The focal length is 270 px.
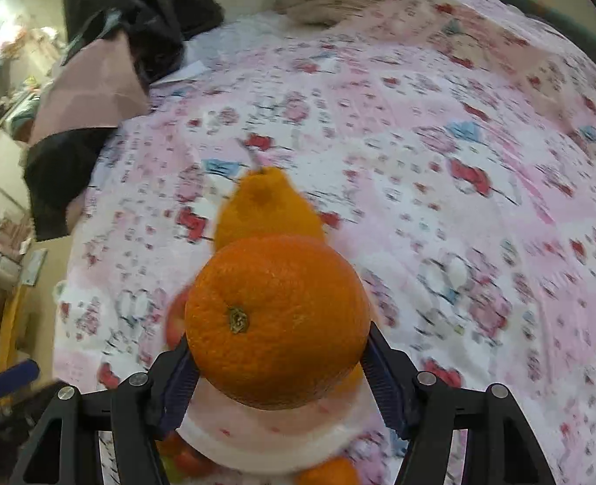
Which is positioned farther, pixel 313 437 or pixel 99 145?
pixel 99 145

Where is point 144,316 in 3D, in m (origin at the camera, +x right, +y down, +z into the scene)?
(-0.165, 0.079, 0.249)

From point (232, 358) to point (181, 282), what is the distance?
0.705ft

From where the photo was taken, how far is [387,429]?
0.168 meters

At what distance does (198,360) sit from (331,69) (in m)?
0.500

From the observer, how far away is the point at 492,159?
0.257m

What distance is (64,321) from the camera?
25.8 centimetres

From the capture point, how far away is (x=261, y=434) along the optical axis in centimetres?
17.7

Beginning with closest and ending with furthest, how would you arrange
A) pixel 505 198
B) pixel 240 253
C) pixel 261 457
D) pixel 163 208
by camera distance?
pixel 240 253
pixel 261 457
pixel 505 198
pixel 163 208

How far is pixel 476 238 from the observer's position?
0.222m

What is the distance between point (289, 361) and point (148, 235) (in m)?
0.298

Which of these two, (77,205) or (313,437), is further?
(77,205)

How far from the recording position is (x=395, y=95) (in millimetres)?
345

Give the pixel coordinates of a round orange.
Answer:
(278, 320)

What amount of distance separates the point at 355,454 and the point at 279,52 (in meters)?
0.749

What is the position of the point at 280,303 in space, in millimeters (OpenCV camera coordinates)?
(-5, 18, 77)

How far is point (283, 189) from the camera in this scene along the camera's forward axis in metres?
0.175

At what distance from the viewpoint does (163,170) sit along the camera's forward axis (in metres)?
0.357
